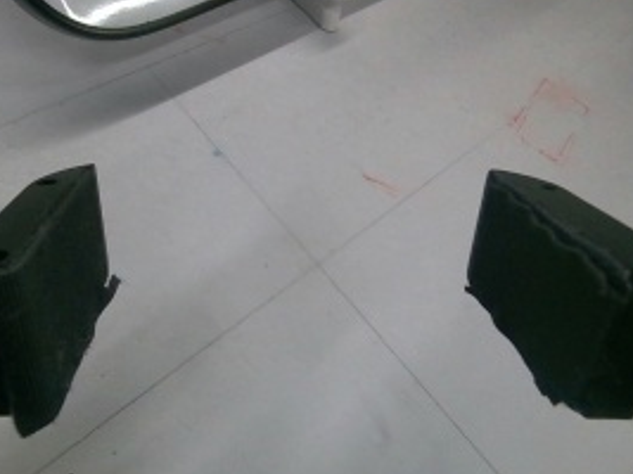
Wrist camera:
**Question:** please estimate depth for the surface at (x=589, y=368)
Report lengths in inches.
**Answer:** about 3in

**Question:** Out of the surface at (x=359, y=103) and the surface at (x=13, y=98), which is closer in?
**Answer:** the surface at (x=13, y=98)

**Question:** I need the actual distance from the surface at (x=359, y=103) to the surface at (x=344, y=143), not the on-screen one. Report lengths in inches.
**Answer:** about 1in

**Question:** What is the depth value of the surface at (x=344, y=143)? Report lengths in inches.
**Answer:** about 8in

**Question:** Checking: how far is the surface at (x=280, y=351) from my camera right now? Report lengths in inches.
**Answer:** about 6in

